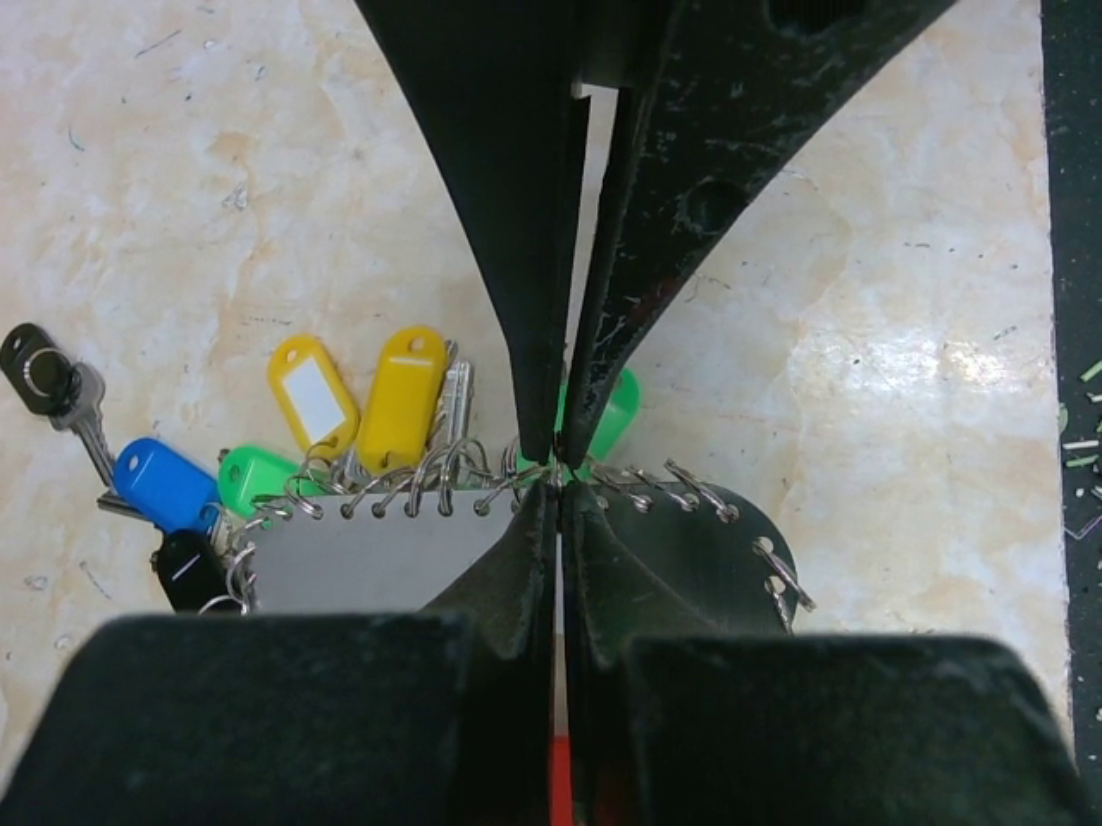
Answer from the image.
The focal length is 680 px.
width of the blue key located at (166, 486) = 2 centimetres
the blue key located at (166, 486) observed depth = 22 centimetres
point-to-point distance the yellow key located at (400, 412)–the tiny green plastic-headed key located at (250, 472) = 6 centimetres
